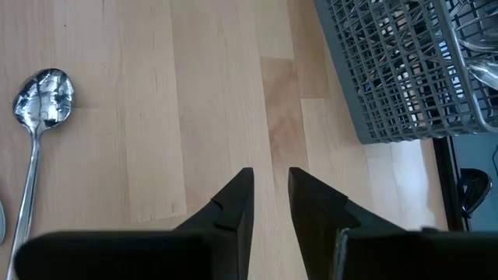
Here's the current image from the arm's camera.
1. would 39mm of forward travel leave the gripper short of the handle at (x=28, y=208)
(yes/no)
yes
2. Distance of the spoon at (x=42, y=105) from the lens?
about 194mm
3. Seen from my wrist camera, is the spoon at (x=42, y=105) above or below my line, and how far?
13mm up
4. right shift needed to reach the spoon at (x=42, y=105)? (yes/no)
no
5. What's the horizontal offset of the handle at (x=28, y=208) from the tool tip in this view?
170mm left
